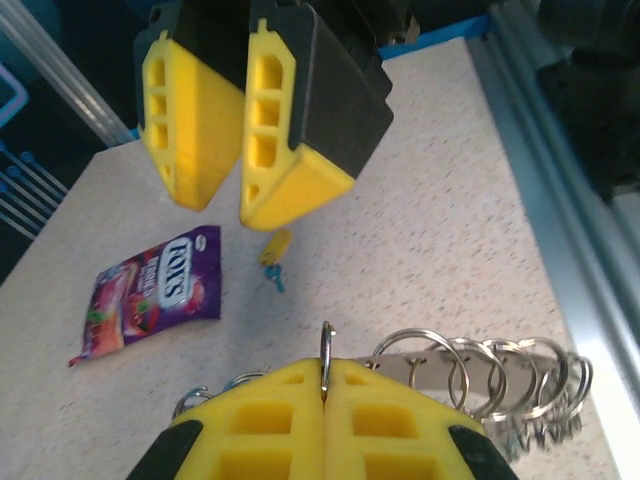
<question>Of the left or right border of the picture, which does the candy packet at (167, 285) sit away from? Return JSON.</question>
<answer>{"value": "right"}</answer>
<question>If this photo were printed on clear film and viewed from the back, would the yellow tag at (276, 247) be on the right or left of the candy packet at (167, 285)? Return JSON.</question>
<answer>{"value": "left"}</answer>
